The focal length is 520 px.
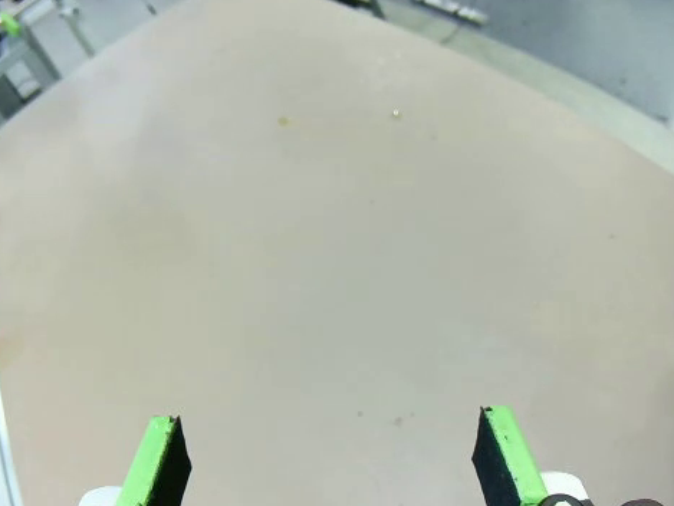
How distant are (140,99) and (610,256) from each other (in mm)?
636

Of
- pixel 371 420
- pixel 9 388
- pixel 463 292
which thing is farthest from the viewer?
pixel 9 388

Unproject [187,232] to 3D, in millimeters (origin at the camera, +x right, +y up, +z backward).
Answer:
(-142, 21, -487)

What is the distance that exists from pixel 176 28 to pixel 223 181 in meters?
0.49

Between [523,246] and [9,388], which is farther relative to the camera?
[9,388]

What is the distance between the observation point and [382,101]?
533 millimetres

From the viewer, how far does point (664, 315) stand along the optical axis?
311 millimetres

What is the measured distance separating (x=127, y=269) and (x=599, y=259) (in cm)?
41.6

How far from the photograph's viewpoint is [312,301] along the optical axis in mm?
399

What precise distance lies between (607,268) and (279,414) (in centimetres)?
25.7

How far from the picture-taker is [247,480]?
321mm

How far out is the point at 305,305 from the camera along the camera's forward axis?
15.69 inches

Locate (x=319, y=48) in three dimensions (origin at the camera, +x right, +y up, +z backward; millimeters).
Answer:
(-19, 263, -638)

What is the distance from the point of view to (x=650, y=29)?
193.7 cm

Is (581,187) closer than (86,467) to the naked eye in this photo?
No

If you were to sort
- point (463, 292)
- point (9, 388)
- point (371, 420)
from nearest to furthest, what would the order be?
1. point (371, 420)
2. point (463, 292)
3. point (9, 388)

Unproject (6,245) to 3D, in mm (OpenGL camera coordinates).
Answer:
(-424, 17, -582)

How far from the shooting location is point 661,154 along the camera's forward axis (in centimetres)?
151.9

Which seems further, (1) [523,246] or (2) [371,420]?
(1) [523,246]

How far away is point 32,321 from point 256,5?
1.997 ft

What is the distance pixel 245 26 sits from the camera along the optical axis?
75.0 centimetres

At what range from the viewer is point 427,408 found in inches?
12.66

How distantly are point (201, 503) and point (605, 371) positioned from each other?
0.28 m
